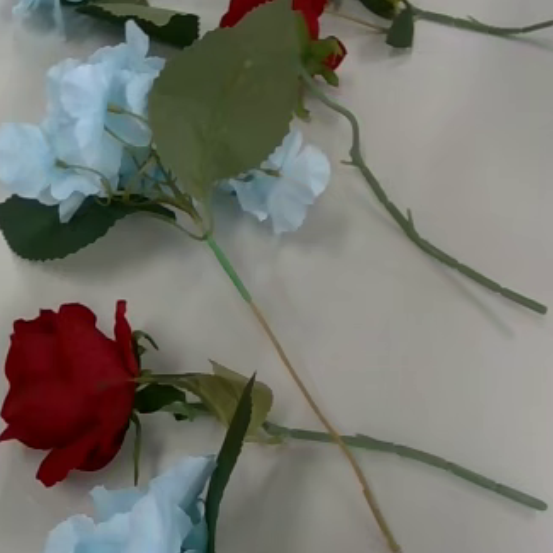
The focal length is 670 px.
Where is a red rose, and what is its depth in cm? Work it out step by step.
Position in the image: (63, 383)
Edges: (60, 478), (79, 306)
Size in the image = √((79 - 60)² + (478 - 306)²) = 173 px
Physical size ≈ 8.1 cm
Distance = focal length · physical size / size in the image = 670 · 8.1 / 173 = 31.4 cm
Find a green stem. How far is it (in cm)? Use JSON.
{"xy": [407, 223], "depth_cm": 46.4}
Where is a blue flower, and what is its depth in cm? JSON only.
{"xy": [285, 189], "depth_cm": 39.2}
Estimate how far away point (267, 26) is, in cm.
32.8
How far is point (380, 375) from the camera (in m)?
0.405
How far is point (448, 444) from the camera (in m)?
0.393
